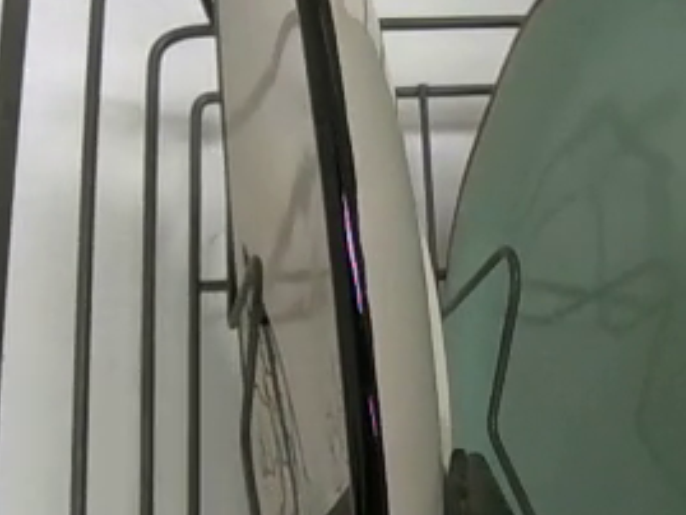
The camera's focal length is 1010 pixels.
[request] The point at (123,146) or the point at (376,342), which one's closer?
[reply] point at (376,342)
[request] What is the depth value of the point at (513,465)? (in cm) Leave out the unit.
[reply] 23.8
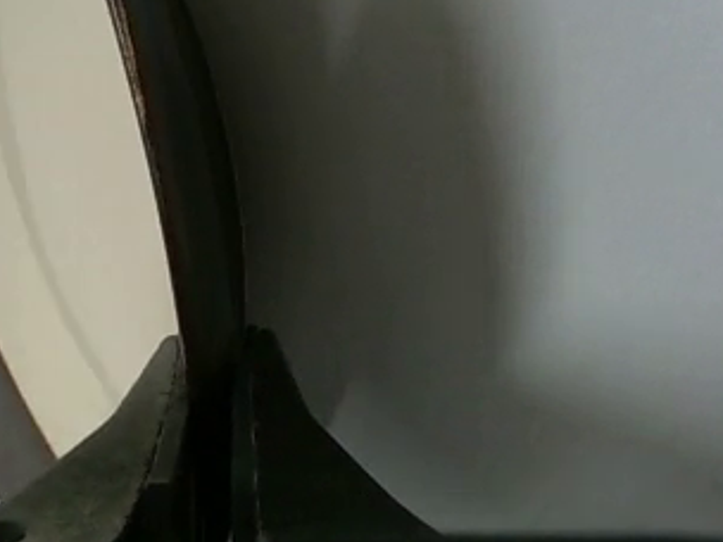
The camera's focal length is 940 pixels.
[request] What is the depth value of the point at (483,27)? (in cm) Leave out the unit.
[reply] 13.8
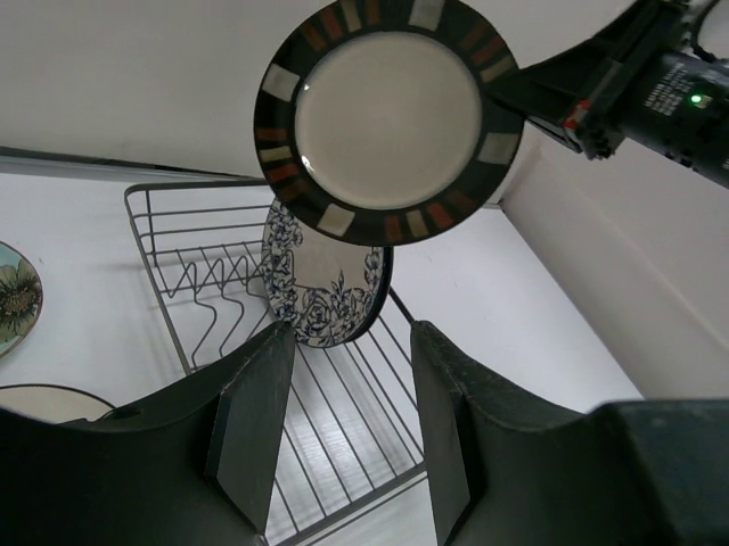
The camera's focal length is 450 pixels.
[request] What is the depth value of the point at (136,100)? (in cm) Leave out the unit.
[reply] 60.3
